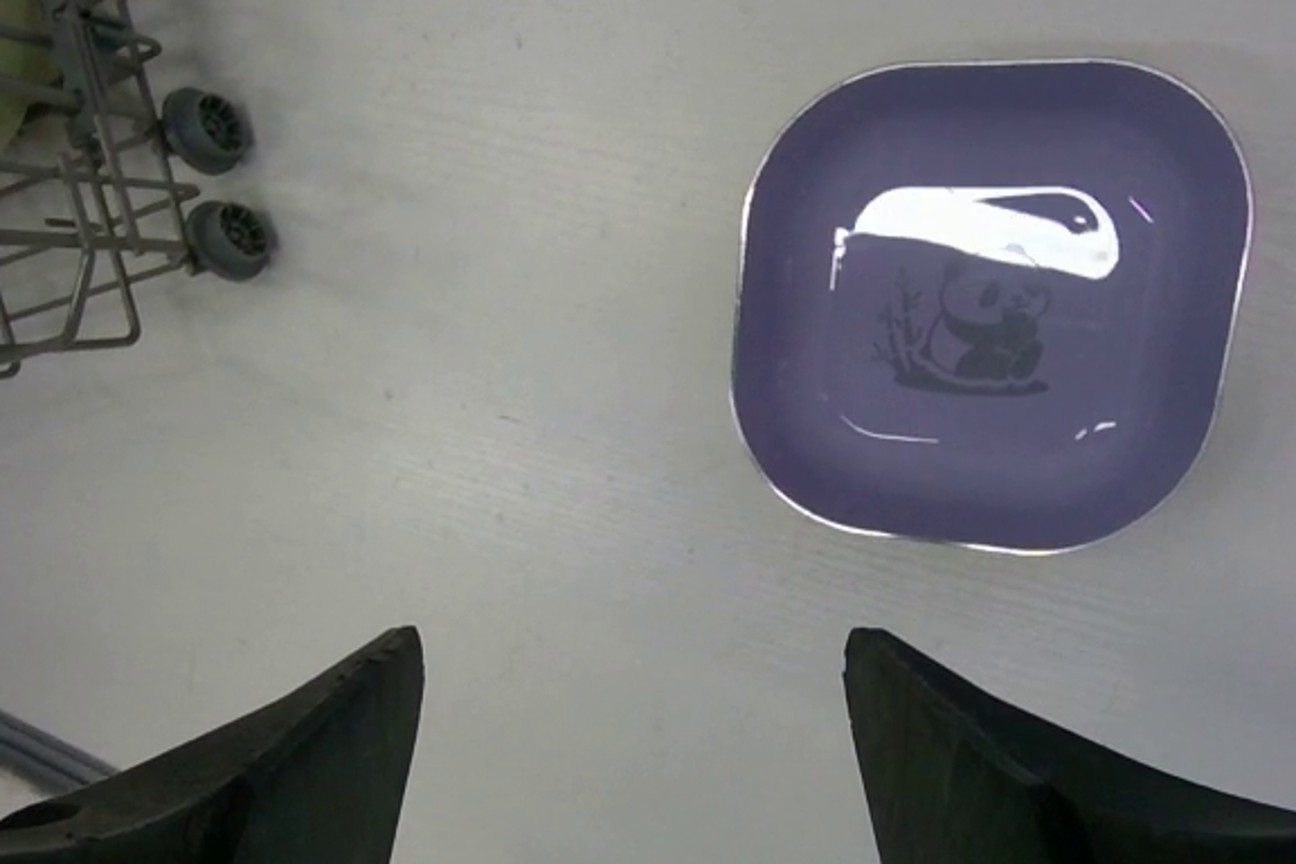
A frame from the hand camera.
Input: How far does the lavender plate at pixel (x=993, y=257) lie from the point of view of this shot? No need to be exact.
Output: 295 mm
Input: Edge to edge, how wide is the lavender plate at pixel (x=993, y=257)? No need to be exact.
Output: 149 mm
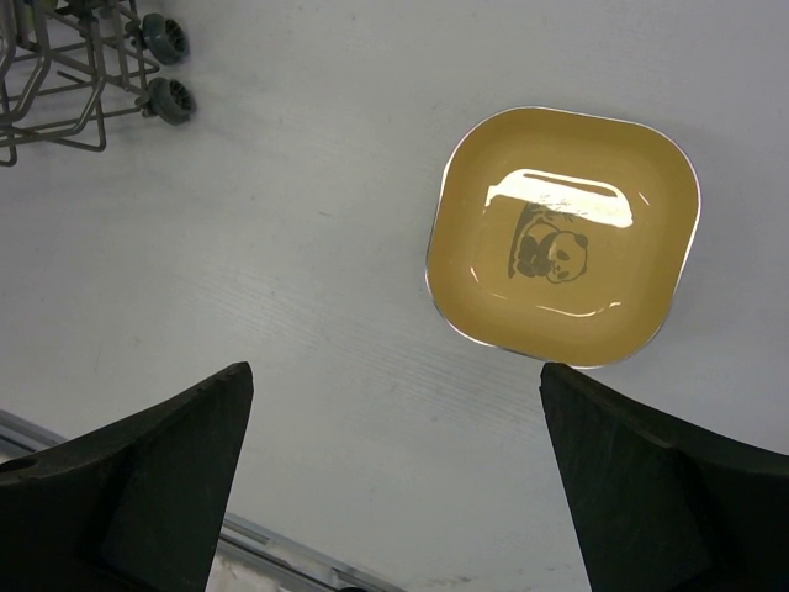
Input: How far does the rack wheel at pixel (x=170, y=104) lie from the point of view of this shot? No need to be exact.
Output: 365 mm
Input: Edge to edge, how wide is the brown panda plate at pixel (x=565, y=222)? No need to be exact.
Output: 148 mm
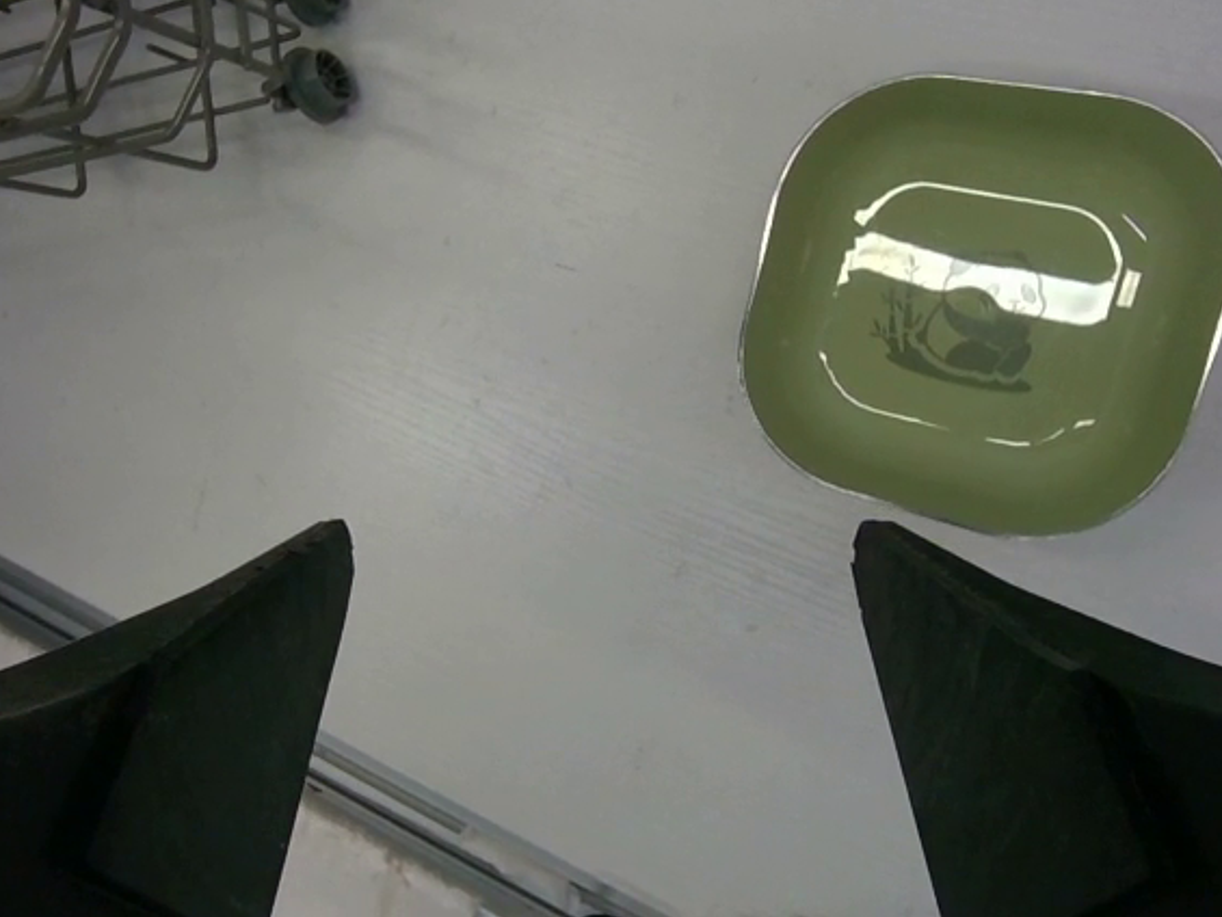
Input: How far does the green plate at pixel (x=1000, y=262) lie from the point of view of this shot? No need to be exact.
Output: 306 mm
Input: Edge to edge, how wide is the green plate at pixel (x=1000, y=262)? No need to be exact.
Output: 147 mm
